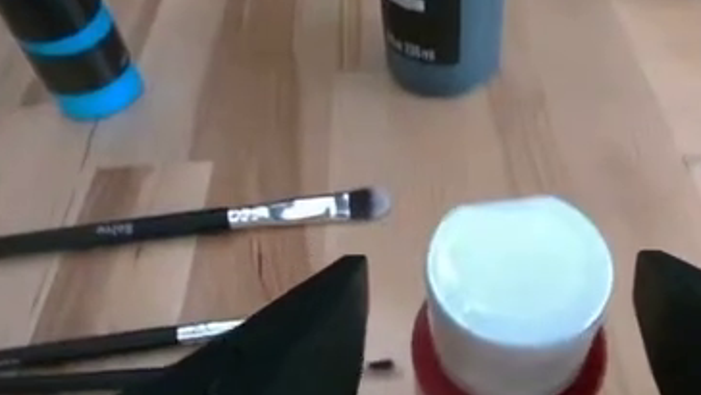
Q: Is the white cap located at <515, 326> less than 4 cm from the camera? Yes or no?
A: no
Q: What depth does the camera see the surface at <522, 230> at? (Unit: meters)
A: 0.09 m or so.
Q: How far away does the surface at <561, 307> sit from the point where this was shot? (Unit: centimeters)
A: Its depth is about 8 cm.
